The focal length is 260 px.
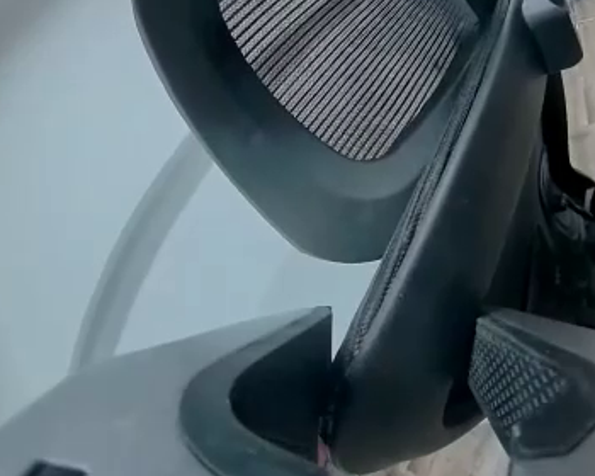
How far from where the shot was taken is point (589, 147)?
587mm

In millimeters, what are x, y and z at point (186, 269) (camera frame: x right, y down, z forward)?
(-495, 145, 1208)

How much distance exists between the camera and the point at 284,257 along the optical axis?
1294 mm

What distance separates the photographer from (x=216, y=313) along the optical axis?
1254mm

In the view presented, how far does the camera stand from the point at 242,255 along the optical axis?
125.1 centimetres

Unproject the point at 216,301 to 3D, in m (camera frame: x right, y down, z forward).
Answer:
(-0.372, 0.291, 1.248)

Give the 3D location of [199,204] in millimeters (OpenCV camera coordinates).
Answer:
(-438, -135, 1192)

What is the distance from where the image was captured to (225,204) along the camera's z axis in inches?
47.86

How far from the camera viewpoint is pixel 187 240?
47.07 inches

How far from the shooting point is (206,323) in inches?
49.28

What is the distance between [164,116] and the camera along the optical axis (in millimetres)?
1117

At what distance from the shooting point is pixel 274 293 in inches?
51.03
